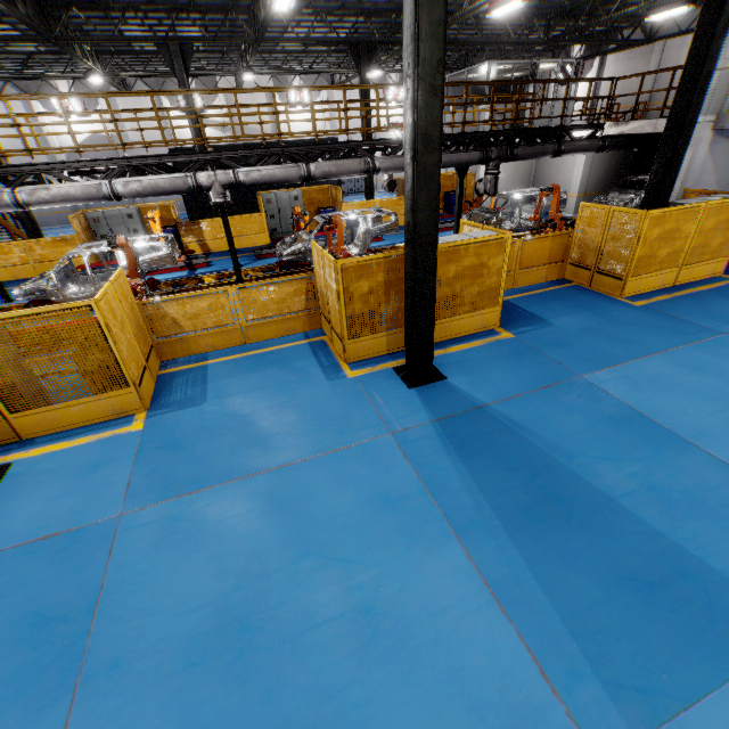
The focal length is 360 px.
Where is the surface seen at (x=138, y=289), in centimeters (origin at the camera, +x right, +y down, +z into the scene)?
(-606, -200, 977)

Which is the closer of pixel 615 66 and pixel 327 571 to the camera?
pixel 327 571

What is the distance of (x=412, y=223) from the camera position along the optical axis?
5.77m

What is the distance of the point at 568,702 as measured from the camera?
121 inches

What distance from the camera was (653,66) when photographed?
2153cm

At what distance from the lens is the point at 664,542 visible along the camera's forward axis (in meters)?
4.17

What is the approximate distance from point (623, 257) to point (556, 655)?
392 inches

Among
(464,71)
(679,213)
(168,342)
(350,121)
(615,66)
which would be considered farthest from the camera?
(350,121)

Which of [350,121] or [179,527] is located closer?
[179,527]

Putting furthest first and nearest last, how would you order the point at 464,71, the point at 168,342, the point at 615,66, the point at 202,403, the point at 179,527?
the point at 615,66 → the point at 464,71 → the point at 168,342 → the point at 202,403 → the point at 179,527

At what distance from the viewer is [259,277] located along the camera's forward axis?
1330cm

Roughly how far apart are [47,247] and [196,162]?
10728 mm

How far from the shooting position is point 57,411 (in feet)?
21.1

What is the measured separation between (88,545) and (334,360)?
511 centimetres

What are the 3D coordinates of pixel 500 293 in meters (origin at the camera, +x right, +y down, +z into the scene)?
(3.21, -1.68, 8.60)

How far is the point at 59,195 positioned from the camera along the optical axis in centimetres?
884

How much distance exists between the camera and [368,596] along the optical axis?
388cm

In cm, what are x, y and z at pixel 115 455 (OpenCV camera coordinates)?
(-408, 149, 598)

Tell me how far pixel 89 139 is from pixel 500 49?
30298 millimetres

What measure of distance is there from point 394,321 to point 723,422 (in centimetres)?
578

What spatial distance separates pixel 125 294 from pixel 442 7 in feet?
23.4

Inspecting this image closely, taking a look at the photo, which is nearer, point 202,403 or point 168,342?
point 202,403

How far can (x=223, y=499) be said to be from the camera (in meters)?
5.07
